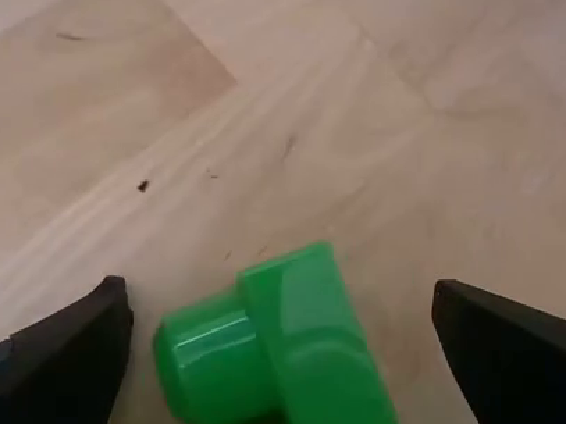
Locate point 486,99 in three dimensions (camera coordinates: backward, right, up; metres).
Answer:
(-0.143, 0.061, 0.034)

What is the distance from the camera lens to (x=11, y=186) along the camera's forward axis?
9.5 cm

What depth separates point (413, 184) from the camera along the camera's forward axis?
128 millimetres

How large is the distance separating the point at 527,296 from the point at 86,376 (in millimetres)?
116

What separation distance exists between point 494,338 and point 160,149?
3.25 inches

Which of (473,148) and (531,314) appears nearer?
(531,314)

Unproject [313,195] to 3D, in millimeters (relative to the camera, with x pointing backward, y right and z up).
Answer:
(-118, 8, 4)

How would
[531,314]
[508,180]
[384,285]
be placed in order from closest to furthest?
[531,314]
[384,285]
[508,180]

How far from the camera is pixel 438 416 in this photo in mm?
114

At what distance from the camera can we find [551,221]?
0.14m

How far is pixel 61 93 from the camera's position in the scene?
0.10 meters

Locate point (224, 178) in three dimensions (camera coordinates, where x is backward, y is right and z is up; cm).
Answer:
(-11.1, -1.5, 0.8)

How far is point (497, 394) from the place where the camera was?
0.288 ft

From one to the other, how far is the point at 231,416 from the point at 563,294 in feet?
0.34

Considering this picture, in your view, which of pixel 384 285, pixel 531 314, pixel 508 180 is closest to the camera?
pixel 531 314

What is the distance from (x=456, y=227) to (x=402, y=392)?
0.05 m

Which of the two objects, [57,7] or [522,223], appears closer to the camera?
[57,7]

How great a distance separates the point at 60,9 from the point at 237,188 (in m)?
0.06

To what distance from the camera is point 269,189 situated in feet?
0.38

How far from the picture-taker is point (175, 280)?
102 mm

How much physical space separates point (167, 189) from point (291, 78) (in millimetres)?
46

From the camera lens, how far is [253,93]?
119 millimetres

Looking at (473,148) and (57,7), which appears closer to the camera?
(57,7)
